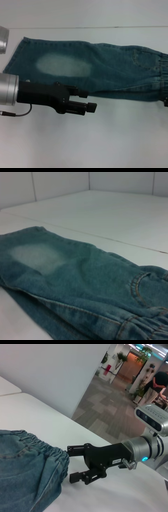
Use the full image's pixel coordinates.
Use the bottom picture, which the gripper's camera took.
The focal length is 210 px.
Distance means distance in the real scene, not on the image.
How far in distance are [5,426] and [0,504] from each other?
0.779 feet

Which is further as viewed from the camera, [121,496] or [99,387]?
[99,387]

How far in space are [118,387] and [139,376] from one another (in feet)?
2.040

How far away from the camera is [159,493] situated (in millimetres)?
593

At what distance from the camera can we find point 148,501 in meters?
0.522

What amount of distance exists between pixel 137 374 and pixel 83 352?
17.738 ft

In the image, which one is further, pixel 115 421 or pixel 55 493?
pixel 115 421

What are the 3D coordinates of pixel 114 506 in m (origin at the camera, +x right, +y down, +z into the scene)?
(0.063, 0.162, 0.441)

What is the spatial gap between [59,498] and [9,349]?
2.000 feet

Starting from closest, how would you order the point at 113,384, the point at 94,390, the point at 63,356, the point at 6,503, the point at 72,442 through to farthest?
the point at 6,503, the point at 72,442, the point at 63,356, the point at 94,390, the point at 113,384

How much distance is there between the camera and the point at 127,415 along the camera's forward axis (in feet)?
13.821

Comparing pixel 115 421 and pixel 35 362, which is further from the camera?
pixel 115 421

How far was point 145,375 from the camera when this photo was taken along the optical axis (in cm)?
578.1

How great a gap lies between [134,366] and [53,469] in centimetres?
583.3

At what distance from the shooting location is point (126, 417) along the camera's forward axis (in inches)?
161.01

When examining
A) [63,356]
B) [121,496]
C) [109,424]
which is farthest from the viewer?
[109,424]

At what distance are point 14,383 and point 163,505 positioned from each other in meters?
0.649

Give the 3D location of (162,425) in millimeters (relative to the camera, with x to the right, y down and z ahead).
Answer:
(142, -5, 387)

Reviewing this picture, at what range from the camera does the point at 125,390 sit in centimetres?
600.4

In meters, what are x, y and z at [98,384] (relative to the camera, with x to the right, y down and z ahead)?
(0.348, -1.063, 5.251)

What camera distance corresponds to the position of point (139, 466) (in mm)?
690

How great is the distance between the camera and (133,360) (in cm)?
573.1

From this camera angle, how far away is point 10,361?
2.586ft
